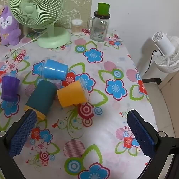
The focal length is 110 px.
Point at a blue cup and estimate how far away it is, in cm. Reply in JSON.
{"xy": [54, 69], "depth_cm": 33.6}
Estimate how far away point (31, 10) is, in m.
0.278
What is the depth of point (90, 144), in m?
0.263
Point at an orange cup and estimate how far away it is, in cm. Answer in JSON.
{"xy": [72, 93], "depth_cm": 28.8}
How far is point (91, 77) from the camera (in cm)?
39.0
